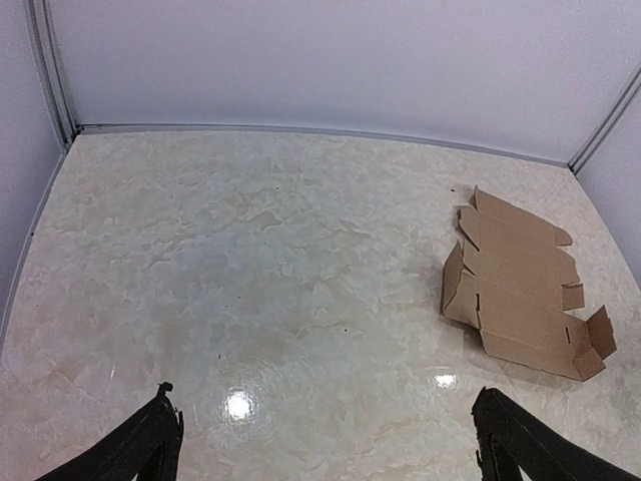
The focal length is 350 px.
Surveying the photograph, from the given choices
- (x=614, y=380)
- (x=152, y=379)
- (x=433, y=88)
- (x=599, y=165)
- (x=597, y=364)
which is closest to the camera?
(x=152, y=379)

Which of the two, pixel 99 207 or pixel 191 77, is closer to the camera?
pixel 99 207

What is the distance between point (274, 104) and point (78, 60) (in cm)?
34.4

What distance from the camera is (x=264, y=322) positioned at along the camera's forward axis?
37.7 centimetres

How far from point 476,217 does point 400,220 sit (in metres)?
0.146

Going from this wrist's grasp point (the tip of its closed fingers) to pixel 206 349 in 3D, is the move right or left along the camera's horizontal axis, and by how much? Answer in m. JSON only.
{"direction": "left", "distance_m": 0.121}

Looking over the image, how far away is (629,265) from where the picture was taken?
0.617 metres

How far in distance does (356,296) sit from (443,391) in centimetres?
15.5

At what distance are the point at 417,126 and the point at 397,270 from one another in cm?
33.7

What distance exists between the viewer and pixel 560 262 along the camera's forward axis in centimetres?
53.1

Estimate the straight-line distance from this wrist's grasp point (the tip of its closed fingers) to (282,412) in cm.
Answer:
26.1

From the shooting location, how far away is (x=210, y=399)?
0.315 metres

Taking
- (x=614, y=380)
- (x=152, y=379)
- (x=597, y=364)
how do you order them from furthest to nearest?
1. (x=614, y=380)
2. (x=597, y=364)
3. (x=152, y=379)

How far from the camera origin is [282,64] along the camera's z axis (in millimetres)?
507

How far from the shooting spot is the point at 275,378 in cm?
34.2

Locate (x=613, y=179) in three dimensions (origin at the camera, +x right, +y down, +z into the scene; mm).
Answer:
(747, -157, 681)

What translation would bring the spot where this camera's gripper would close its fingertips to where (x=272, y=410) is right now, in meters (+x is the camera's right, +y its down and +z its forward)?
(-0.050, 0.117, 0.227)

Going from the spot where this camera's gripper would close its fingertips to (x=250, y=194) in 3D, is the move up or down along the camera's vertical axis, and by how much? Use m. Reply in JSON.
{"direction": "up", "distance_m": 0.115}

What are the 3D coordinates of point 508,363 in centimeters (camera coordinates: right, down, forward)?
(24.4, 16.0, 40.1)

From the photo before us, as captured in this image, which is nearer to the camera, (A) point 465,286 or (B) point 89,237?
(B) point 89,237

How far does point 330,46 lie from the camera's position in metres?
0.493

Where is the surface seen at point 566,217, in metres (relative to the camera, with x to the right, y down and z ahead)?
(0.514, -0.049, 0.620)

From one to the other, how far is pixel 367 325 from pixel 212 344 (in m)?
0.174

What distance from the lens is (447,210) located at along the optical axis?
54.2 centimetres

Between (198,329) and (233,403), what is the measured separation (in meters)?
0.088

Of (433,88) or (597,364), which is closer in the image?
(597,364)

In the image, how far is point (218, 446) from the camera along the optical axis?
0.289 m
